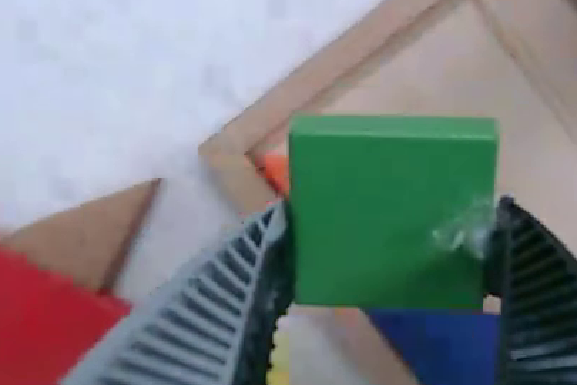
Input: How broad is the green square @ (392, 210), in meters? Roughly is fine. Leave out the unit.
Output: 0.04
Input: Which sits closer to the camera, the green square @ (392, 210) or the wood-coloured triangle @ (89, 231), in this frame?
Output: green square
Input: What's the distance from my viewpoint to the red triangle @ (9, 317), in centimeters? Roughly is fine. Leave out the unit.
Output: 18
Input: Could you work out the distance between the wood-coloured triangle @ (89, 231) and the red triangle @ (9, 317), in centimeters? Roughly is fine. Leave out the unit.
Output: 3
